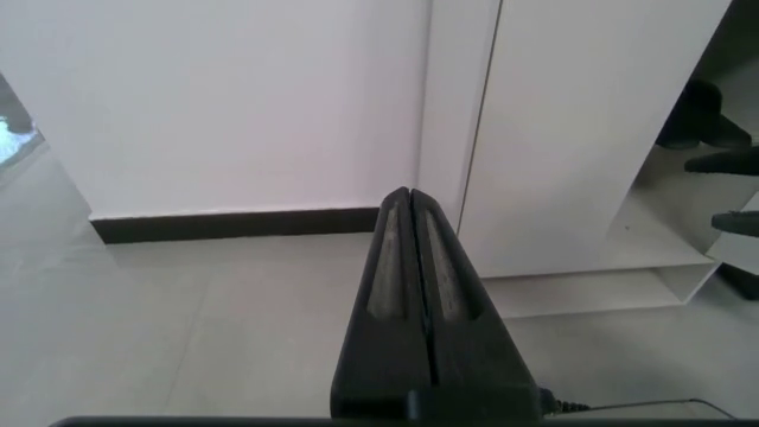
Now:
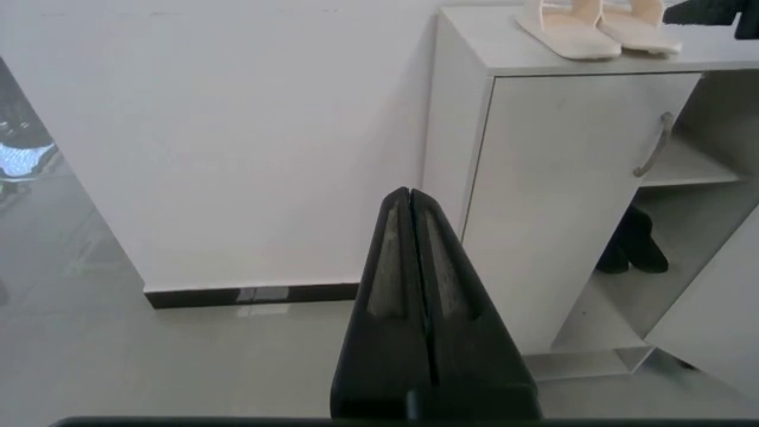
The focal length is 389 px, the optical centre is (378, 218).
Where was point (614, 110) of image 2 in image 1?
out of view
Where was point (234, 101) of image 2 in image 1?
out of view
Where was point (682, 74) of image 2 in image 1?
out of view
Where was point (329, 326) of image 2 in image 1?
[314, 257]
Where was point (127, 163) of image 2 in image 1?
[42, 23]
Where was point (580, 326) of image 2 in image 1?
[623, 242]
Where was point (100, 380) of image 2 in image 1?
[27, 320]
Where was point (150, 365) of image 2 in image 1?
[92, 303]
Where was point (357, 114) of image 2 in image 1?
out of view
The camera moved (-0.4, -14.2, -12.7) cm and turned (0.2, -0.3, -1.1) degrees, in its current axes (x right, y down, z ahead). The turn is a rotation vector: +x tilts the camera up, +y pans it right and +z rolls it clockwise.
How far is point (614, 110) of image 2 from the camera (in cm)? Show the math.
Match in image 1: out of view, so can't triangulate
Estimated depth: about 35.1 cm
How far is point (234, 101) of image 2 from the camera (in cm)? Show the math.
Match in image 1: out of view, so can't triangulate
Estimated depth: about 51.0 cm
